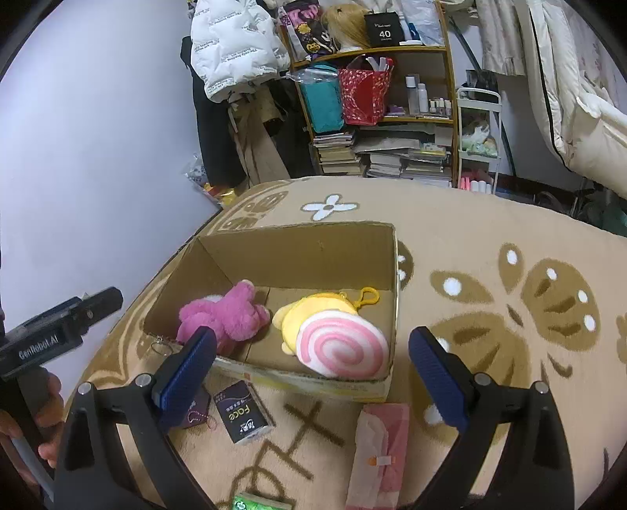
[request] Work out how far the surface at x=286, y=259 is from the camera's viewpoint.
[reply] 288 mm or so.
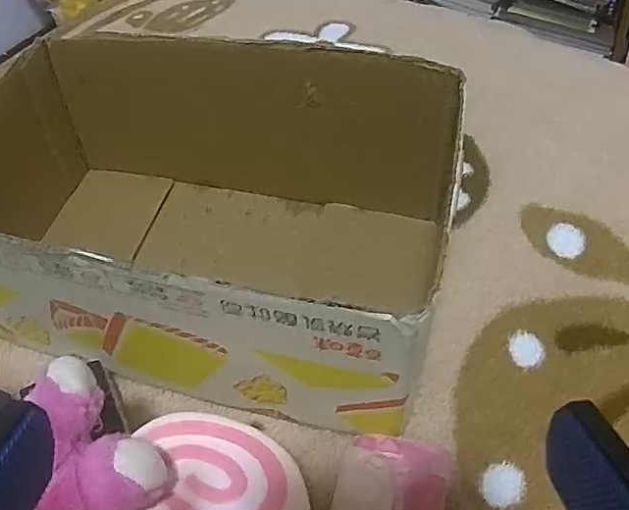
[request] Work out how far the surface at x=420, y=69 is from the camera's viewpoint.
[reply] 282 mm or so.
